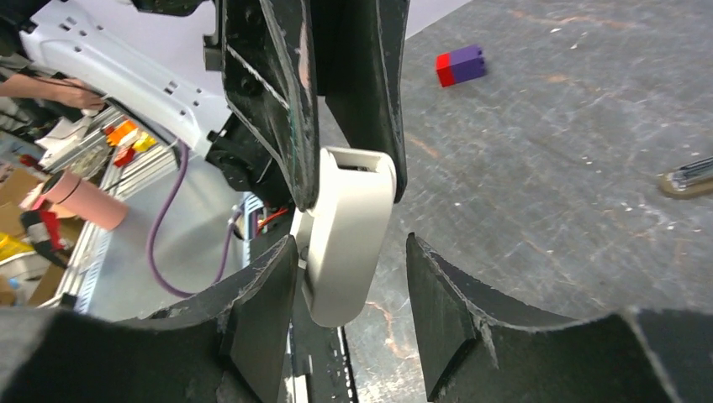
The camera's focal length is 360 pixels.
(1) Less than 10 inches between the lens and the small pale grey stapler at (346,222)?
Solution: yes
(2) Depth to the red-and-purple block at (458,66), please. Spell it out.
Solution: nineteen inches
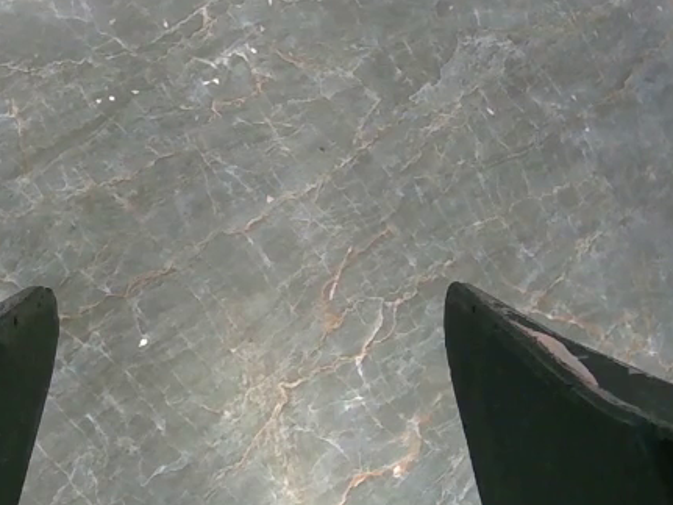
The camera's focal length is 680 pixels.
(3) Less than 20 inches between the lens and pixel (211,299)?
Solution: yes
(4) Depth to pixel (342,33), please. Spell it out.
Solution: sixteen inches
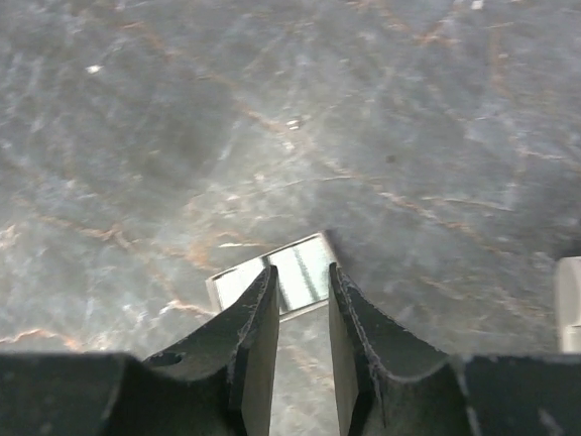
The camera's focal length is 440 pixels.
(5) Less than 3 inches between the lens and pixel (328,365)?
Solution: no
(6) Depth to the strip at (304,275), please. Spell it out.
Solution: eight inches
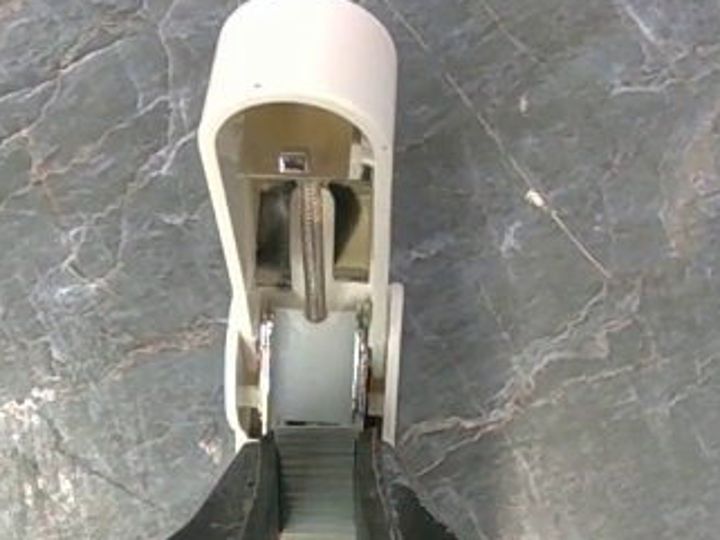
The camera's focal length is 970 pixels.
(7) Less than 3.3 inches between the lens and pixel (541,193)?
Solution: no
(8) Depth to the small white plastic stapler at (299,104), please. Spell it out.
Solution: five inches
